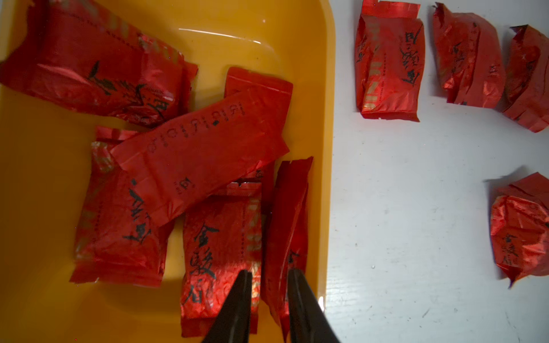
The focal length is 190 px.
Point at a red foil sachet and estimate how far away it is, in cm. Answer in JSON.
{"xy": [389, 45], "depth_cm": 17.0}
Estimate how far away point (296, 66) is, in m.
0.15
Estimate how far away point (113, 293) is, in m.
0.14
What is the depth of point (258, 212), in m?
0.14
